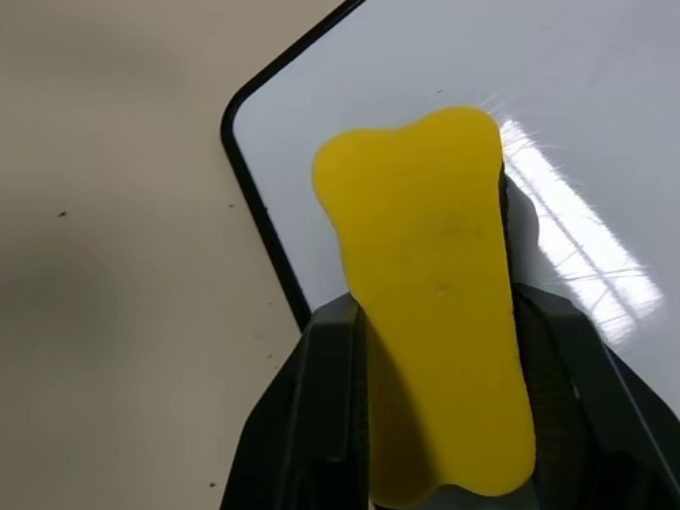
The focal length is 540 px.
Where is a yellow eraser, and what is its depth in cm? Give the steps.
Location: (408, 193)
Opposite edges: (402, 128), (450, 483)
Apparent span = √((450 − 402)² + (483 − 128)²) = 358 px
Physical span ≈ 6.0 cm
Distance from the camera = focal length × physical span / apparent span = 540 × 6.0 / 358 = 9.1 cm
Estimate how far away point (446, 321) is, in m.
0.087
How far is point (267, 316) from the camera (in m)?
0.119
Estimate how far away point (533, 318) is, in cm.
8.5
